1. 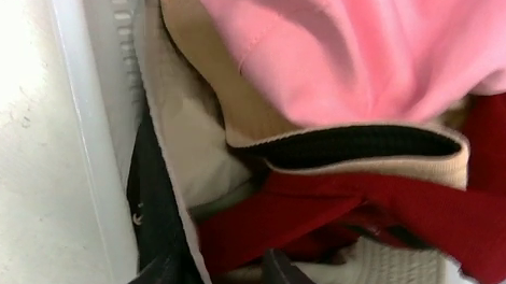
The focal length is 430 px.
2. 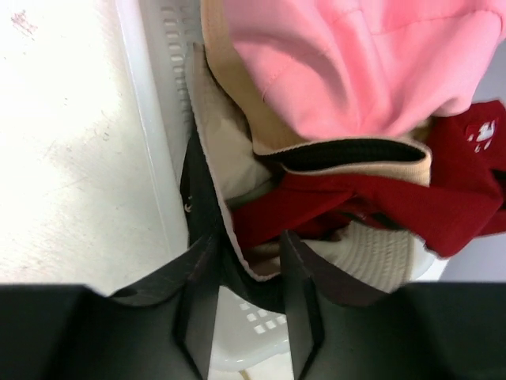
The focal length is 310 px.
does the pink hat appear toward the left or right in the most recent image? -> Right.
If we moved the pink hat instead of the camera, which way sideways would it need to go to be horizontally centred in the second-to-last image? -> Left.
